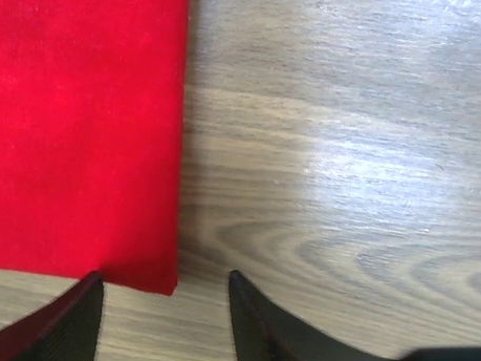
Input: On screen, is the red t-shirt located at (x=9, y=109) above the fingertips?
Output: Yep.
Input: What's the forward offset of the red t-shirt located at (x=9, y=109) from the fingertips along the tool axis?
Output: Looks like 35 mm.
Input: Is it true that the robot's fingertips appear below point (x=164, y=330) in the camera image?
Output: Nope.
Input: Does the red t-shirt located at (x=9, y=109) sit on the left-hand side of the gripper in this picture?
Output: Yep
